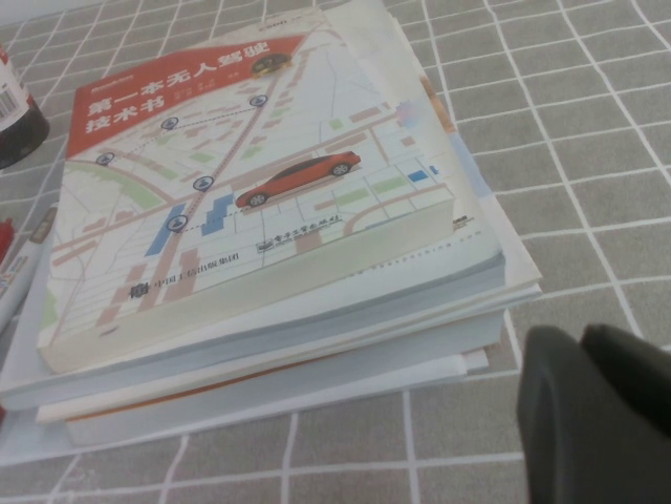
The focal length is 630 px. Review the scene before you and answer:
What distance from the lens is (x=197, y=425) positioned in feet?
0.91

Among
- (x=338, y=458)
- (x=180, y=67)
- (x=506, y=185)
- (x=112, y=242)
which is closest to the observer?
(x=338, y=458)

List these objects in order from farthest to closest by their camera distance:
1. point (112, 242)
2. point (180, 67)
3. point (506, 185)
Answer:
point (180, 67) > point (506, 185) > point (112, 242)

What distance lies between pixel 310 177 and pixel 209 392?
0.352 ft

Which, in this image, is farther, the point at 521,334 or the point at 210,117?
the point at 210,117

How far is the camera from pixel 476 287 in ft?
0.80

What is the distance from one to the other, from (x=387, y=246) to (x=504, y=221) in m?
0.07

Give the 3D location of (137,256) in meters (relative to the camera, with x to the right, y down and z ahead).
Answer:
(-0.086, -0.001, 0.288)

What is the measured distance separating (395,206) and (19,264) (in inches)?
9.35

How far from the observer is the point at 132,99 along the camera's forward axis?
413 mm

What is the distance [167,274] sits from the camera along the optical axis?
270 millimetres

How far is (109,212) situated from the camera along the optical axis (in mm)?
323

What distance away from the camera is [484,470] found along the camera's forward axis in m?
0.23

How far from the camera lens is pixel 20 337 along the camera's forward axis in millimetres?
285

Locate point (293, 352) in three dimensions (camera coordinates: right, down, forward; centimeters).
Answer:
(-1.3, 3.7, 25.0)

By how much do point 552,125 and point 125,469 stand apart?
0.979 feet

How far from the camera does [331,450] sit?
25.6 centimetres

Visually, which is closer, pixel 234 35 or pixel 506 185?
pixel 506 185

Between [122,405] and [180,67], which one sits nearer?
[122,405]

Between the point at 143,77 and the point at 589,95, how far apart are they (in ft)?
0.95

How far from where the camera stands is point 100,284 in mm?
280

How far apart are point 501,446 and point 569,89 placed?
0.26 m

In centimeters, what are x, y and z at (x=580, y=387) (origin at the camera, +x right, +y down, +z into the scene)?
(3.5, 1.8, 8.9)
